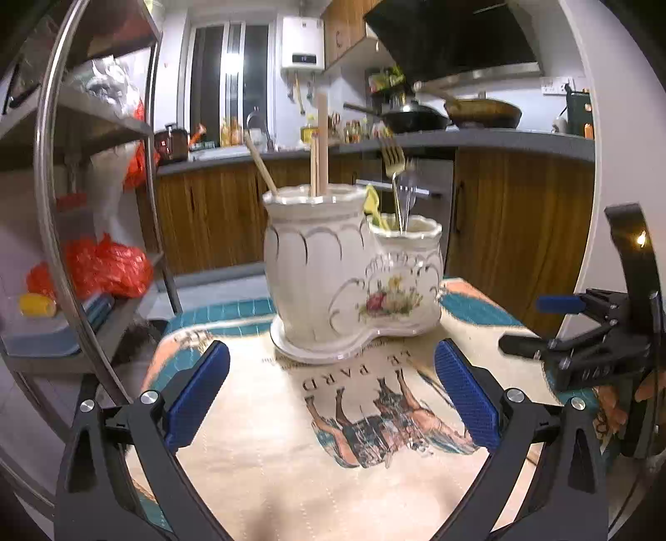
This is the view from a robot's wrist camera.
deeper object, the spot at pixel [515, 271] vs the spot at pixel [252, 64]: The spot at pixel [252, 64].
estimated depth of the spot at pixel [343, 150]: 1.20 metres.
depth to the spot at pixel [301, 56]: 1.48 metres.
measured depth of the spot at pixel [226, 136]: 1.74 metres.
